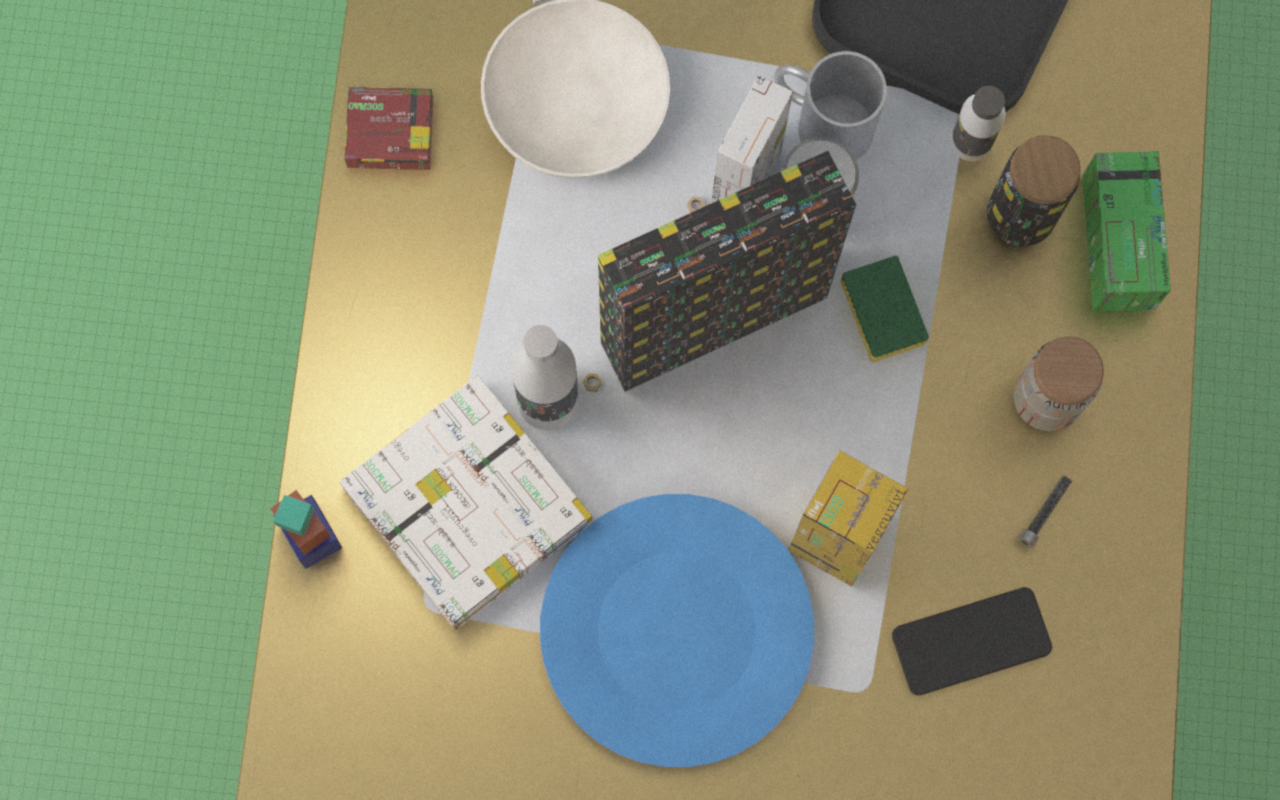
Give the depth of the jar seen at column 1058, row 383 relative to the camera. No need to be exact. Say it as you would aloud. Two hundred twenty-one centimetres.
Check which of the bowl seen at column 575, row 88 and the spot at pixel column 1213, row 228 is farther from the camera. The spot at pixel column 1213, row 228.
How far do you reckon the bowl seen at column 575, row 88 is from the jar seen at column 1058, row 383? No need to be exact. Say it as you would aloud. Fifty-eight centimetres.
